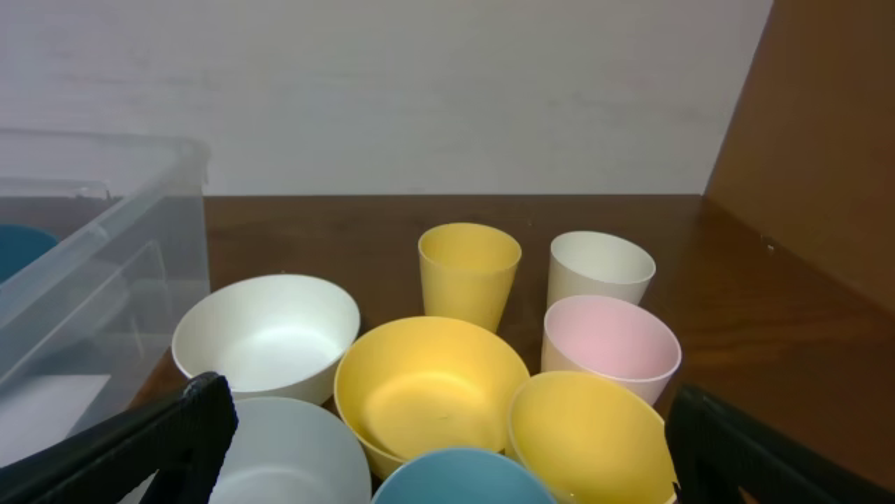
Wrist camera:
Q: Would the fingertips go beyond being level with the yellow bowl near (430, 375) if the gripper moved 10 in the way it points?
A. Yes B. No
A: A
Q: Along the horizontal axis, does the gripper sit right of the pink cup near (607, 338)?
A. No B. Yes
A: A
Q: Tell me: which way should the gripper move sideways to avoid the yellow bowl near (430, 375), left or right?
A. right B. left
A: A
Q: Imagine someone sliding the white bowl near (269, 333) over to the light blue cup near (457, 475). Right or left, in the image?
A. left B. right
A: B
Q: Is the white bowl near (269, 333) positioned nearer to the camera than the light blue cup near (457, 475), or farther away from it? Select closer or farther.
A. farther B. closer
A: A
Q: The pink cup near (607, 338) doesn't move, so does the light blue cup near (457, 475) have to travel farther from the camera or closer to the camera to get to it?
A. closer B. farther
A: B
